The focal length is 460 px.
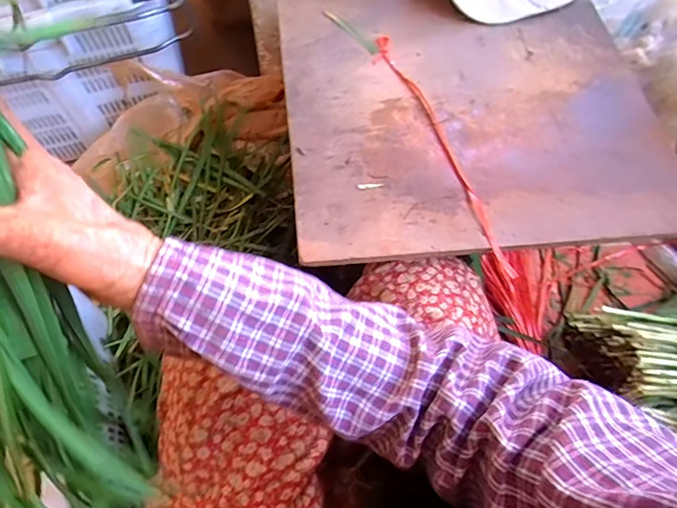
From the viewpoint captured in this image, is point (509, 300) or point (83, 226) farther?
point (509, 300)

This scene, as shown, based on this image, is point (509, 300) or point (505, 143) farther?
point (509, 300)

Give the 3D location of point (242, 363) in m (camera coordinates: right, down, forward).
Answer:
(-0.054, 0.061, 0.249)

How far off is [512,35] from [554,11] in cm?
11.1

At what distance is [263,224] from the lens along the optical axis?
0.770 m

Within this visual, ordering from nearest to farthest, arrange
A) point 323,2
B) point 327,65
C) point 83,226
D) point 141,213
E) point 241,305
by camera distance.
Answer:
point 83,226, point 241,305, point 327,65, point 323,2, point 141,213

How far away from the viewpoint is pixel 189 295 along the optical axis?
0.760 ft

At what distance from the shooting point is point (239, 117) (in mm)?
834

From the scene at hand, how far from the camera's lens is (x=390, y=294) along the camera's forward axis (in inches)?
19.76

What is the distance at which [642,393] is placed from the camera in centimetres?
64.5

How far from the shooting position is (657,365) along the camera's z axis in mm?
627

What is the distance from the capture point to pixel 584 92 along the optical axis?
0.610 metres

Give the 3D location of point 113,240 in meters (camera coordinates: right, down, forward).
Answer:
(-0.111, -0.007, 0.216)

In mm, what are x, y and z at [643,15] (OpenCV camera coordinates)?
(516, -405, 836)

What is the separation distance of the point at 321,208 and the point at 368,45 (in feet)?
0.915

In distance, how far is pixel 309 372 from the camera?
0.262 m

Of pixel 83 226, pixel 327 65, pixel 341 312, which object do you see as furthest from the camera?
pixel 327 65

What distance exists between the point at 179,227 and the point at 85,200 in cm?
58.7

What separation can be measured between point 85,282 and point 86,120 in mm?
857

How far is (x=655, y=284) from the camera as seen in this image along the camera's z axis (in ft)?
3.052

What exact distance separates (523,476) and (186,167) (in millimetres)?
748

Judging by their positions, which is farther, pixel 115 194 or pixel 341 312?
pixel 115 194

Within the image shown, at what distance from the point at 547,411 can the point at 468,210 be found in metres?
0.282
